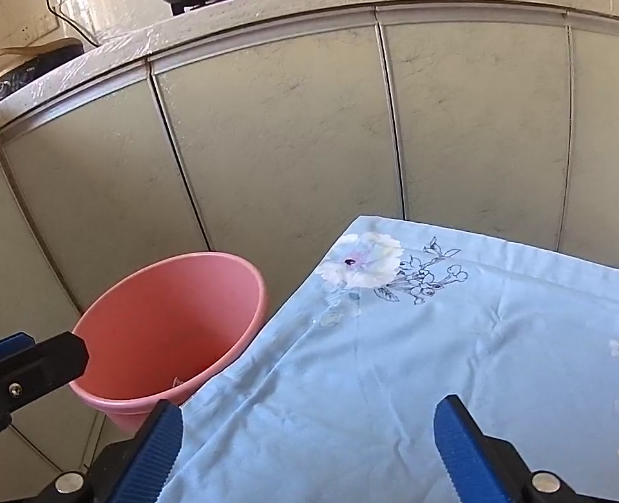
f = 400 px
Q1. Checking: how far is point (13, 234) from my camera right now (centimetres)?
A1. Around 64.5 cm.

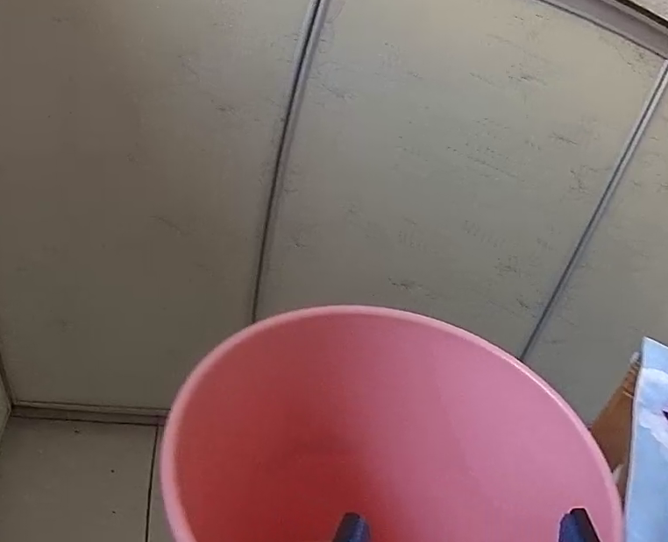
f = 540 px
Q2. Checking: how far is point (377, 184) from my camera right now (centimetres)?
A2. Around 59.5 cm.

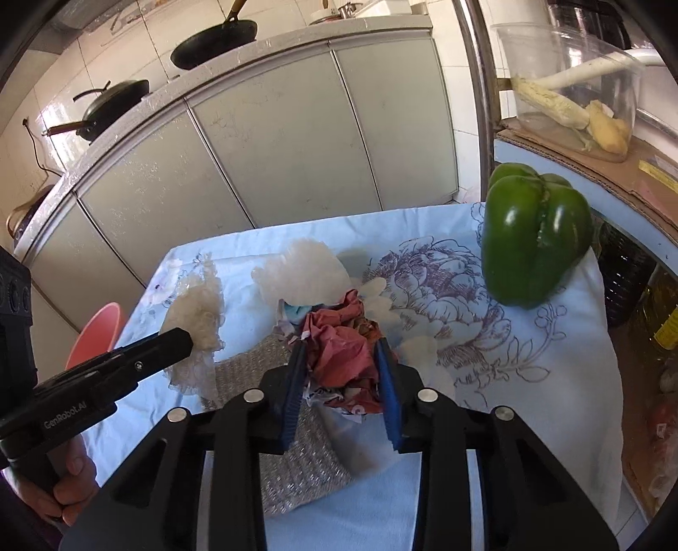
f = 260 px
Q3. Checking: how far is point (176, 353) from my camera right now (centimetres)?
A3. Around 12.5 cm.

